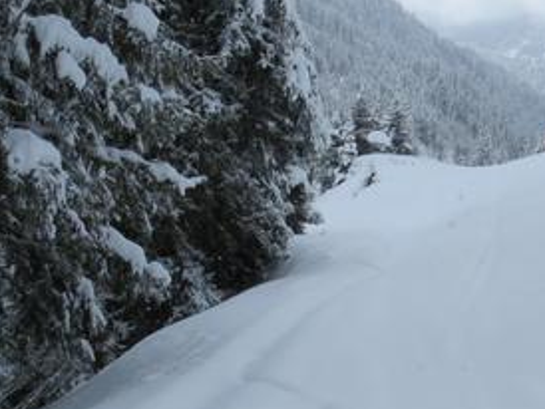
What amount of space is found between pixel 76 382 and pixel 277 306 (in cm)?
239

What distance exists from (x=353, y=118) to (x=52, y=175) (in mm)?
45284

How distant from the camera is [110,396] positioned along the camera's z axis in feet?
14.9

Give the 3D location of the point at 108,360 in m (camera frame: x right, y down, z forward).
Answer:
(-1.90, 1.82, 7.38)

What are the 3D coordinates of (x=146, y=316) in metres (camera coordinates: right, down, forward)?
(-1.57, 1.41, 7.95)

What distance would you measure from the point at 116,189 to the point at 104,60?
1.08 metres

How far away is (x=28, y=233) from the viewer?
13.0 feet

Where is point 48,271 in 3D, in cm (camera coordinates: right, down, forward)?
(-158, 47, 452)

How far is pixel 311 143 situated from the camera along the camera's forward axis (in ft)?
26.9

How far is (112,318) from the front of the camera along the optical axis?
21.2 feet

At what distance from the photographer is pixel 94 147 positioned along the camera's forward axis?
4349 mm

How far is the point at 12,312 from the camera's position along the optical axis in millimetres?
4656

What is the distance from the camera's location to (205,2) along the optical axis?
24.2ft

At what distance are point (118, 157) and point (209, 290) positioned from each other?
141 inches

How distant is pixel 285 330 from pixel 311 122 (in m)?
3.43

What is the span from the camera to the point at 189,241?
788 cm

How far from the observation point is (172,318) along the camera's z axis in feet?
25.6
